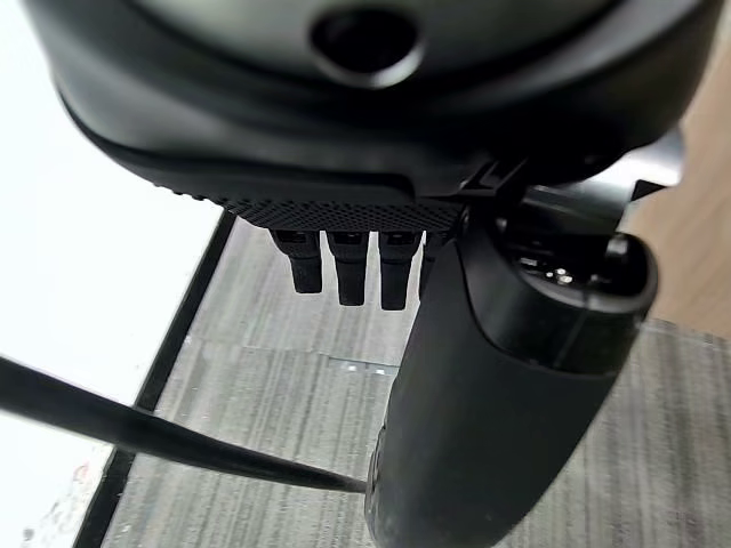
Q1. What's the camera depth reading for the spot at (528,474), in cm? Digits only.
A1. 6.4

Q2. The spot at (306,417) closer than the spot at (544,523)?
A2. no

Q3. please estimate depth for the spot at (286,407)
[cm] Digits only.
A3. 52.5

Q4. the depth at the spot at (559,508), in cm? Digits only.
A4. 38.4

